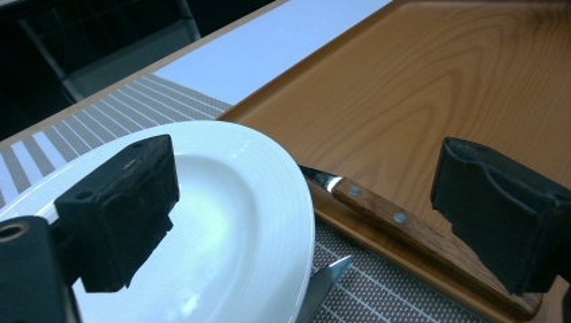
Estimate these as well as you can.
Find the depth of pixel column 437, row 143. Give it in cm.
Depth: 19.9 cm.
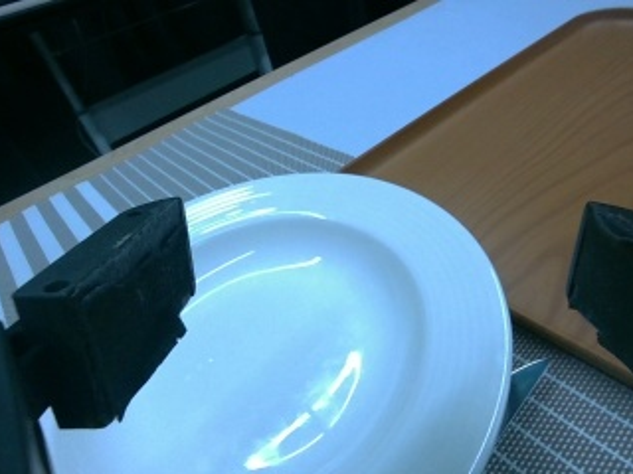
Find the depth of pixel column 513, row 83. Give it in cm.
Depth: 34.3 cm.
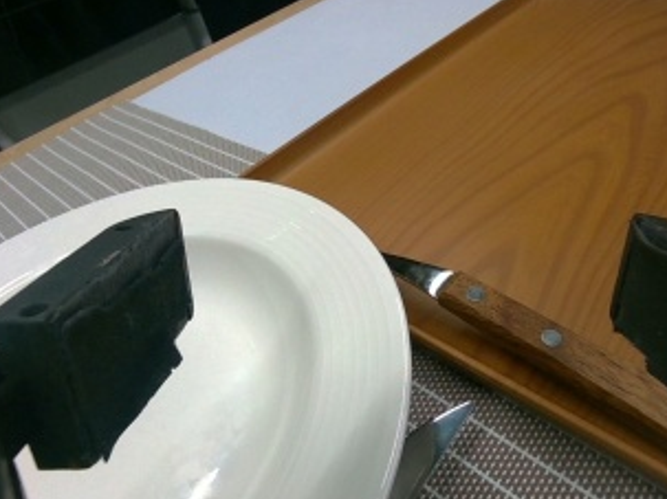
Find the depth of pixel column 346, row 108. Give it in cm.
Depth: 29.4 cm.
